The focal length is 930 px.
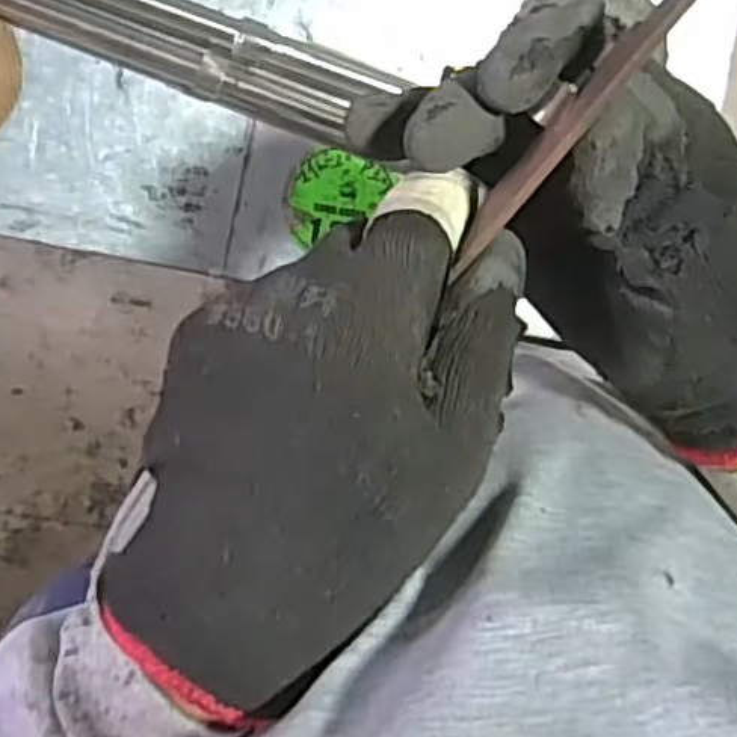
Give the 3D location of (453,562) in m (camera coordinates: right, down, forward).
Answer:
(0.027, 0.058, 0.305)

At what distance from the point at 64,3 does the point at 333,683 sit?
37.6 cm

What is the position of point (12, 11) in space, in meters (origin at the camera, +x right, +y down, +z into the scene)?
(-0.190, -0.191, 0.476)

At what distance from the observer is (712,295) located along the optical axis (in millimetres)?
281

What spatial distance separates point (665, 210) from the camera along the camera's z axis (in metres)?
0.276

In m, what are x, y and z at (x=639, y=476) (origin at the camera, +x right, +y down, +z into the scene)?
(0.097, 0.036, 0.341)

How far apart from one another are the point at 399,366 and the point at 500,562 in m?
0.072

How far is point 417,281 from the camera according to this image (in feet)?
0.866

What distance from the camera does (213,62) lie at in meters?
0.480

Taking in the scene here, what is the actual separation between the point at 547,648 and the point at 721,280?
11.8cm

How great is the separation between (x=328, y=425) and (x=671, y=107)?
146 millimetres

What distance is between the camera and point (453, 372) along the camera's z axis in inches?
10.84

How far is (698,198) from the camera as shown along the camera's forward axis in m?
0.276

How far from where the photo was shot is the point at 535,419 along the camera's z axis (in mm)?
360

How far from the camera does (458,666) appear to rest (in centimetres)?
25.5

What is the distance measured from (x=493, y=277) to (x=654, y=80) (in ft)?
0.266

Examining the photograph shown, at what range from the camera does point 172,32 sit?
0.482m

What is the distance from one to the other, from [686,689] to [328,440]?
0.109m
